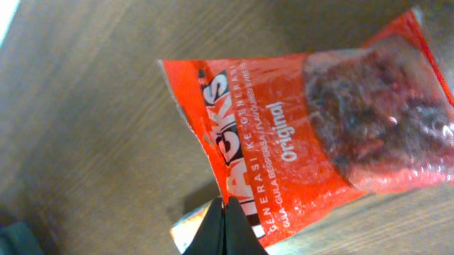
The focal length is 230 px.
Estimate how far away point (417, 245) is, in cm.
15.9
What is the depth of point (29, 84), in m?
0.316
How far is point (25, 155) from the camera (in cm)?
34.8
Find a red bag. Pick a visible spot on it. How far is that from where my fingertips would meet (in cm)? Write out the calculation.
Where the fingertips would meet: pixel (225, 209), depth ~ 9.5 cm
Red bag: pixel (322, 127), depth ~ 10.5 cm
Forward = object depth - fingertip depth = 10.5 - 9.5 = 1.0 cm
Right of the fingertips ~ 4.4 cm
Down from the fingertips ~ -3.4 cm
Total distance = sqrt(forward**2 + right**2 + down**2) = sqrt(1.0**2 + 4.4**2 + (-3.4)**2) = 5.6 cm
